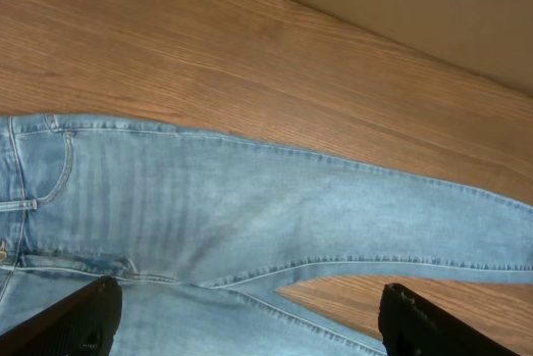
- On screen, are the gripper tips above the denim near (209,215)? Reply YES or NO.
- NO
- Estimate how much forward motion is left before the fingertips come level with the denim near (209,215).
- 33.3cm
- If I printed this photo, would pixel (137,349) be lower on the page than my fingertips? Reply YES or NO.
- YES
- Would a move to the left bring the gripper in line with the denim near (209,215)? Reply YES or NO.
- YES
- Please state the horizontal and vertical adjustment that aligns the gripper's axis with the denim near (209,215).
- left 6.3cm, down 18.7cm
